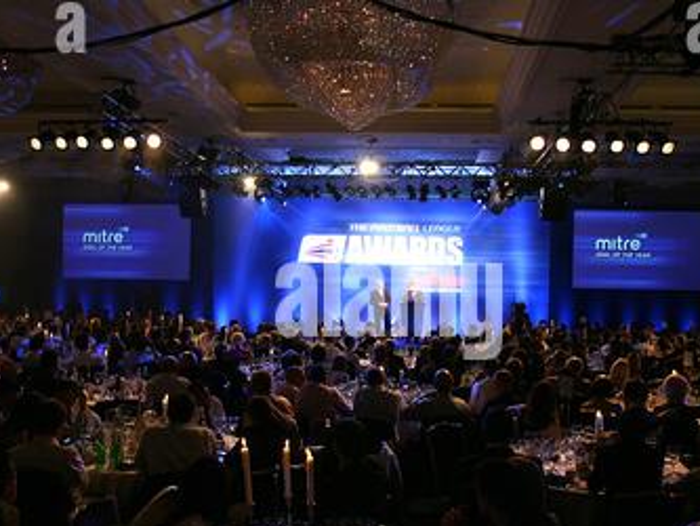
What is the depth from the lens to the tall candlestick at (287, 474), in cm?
264.6
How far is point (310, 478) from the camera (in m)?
2.738
